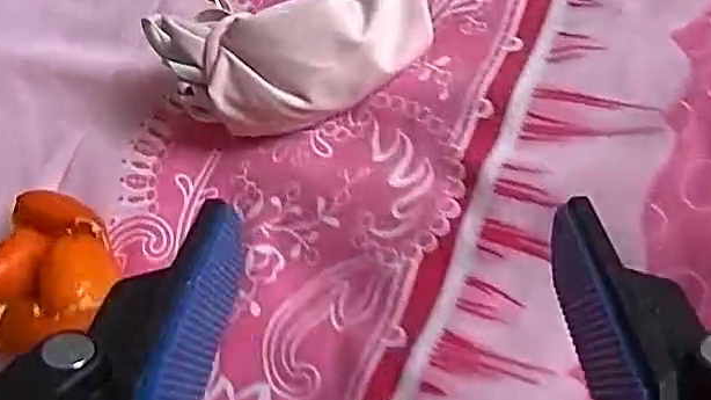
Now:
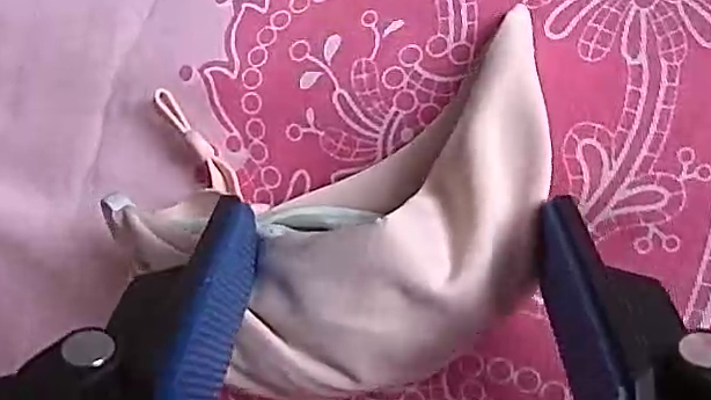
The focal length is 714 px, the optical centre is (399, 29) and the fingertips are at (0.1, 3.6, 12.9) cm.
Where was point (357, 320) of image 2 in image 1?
[307, 59]
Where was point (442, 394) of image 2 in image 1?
[347, 122]
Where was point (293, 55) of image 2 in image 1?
out of view
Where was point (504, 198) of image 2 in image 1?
[394, 2]
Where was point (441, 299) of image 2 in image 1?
[358, 44]
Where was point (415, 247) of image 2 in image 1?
[344, 14]
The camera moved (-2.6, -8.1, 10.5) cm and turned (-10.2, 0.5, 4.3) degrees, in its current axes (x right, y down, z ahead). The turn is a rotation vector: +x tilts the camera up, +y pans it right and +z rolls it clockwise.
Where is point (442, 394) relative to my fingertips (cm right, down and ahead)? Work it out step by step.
Same point in image 1: (347, 122)
Lens distortion: too large to triangulate
Depth ≈ 12.4 cm
Right of the camera ≈ 0.8 cm
Down from the camera ≈ 7.0 cm
From the fingertips = (right, down, depth) - fingertips = (0.8, 7.0, 12.4) - (0.1, 3.6, 12.9) = (0.7, 3.4, -0.5) cm
Would the fingertips close on that exact spot? no
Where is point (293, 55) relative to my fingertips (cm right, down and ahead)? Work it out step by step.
Same point in image 1: out of view, so can't triangulate
Depth ≈ 16.3 cm
Right of the camera = (x - centre x) * depth / focal length = (293 - 399) * 16.3 / 714 = -2.4 cm
Down from the camera = (y - centre y) * depth / focal length = (55 - 29) * 16.3 / 714 = 0.6 cm
From the fingertips = (right, down, depth) - fingertips = (-2.4, 0.6, 16.3) - (0.1, 3.6, 12.9) = (-2.5, -3.0, 3.4) cm
Would the fingertips close on that exact spot? no
